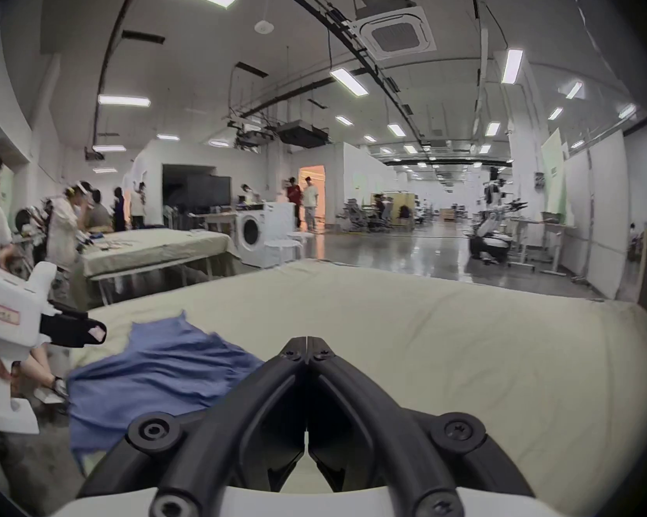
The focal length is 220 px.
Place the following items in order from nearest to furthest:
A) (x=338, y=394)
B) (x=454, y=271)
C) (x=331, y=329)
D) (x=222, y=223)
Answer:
(x=338, y=394), (x=331, y=329), (x=454, y=271), (x=222, y=223)

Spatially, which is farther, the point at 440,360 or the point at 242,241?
the point at 242,241

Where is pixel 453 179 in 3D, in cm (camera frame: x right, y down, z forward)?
(465.2, -272.7, 666.5)

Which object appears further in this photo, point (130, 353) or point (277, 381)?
point (130, 353)

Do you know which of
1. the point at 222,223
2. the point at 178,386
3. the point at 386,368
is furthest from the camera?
the point at 222,223

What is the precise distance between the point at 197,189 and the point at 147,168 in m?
1.665

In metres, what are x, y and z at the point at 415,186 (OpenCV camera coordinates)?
(3.404, -2.600, 7.398)

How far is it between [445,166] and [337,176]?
3.957 m

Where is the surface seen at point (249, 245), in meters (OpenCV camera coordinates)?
(-1.008, -0.169, 2.891)

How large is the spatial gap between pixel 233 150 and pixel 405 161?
6139 mm

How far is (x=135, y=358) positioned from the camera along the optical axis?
0.294m

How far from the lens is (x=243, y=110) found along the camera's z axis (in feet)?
17.979

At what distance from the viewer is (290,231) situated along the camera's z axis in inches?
116.98

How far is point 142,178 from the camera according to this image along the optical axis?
445.5 centimetres

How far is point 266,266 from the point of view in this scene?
2.755 m

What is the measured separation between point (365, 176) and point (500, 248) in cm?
542.8

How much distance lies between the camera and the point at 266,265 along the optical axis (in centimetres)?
275.5

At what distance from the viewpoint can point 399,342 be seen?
467 mm

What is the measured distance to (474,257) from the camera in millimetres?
3321

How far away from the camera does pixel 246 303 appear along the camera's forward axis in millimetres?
673

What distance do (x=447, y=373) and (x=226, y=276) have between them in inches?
74.18

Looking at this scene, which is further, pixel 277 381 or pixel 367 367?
pixel 367 367

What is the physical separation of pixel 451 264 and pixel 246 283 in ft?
10.542
